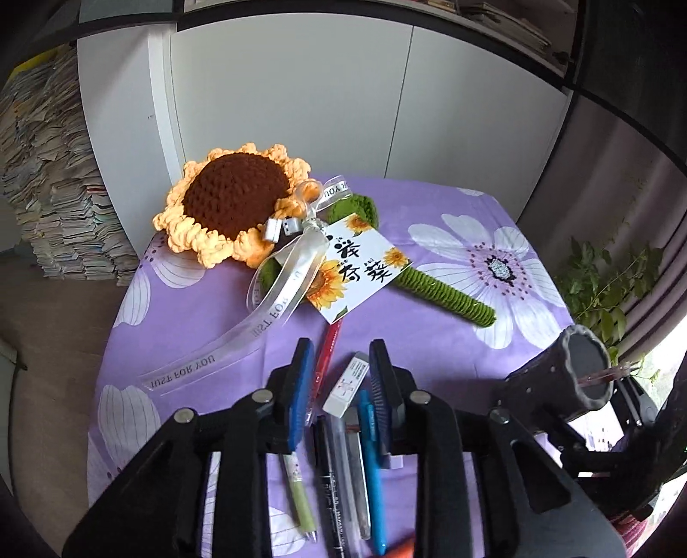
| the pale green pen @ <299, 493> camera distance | 5.5 in |
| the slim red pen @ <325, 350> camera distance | 8.7 in |
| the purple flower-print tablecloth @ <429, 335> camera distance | 9.6 in |
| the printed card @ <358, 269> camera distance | 9.8 in |
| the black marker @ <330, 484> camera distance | 5.7 in |
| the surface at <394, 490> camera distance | 5.9 in |
